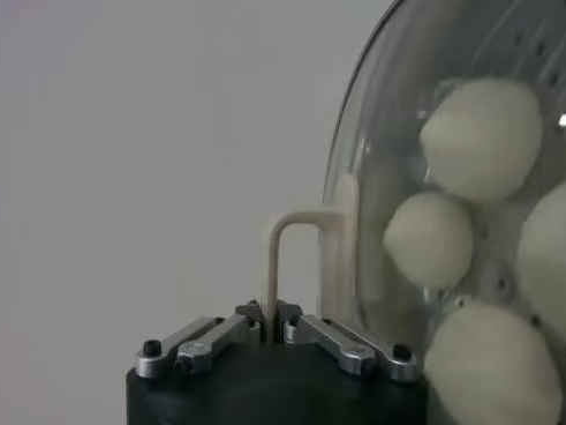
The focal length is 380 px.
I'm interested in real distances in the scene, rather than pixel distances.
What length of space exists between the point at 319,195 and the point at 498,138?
0.312m

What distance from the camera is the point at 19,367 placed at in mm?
511

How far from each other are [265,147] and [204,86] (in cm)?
12.3

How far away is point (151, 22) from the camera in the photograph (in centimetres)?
51.9

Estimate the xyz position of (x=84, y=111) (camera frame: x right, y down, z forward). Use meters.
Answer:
(-0.281, -0.143, 0.515)

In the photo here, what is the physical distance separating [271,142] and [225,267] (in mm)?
190

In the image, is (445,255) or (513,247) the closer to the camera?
(513,247)

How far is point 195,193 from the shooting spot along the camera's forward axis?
0.536 meters

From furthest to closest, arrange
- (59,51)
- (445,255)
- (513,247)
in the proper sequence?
(59,51) → (445,255) → (513,247)

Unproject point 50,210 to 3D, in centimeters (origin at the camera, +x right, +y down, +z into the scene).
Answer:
(-33.2, -0.3, 51.3)

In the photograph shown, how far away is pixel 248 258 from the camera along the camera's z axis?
1.789 ft

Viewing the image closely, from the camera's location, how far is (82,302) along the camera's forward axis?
521mm

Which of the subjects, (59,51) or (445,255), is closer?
(445,255)

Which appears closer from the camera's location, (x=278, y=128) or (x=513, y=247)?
(x=513, y=247)

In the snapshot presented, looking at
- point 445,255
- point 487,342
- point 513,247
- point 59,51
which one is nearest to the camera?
point 487,342

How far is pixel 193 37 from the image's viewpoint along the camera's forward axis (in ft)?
1.730

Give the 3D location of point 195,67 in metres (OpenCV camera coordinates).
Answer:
(-0.125, -0.206, 0.531)

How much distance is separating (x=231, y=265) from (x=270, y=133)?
0.197m

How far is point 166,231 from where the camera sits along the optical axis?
533 millimetres

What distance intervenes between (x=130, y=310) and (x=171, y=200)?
168 millimetres

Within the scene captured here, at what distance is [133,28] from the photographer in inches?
20.34

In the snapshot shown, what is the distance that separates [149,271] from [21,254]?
184 millimetres

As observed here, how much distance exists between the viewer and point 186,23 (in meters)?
0.524
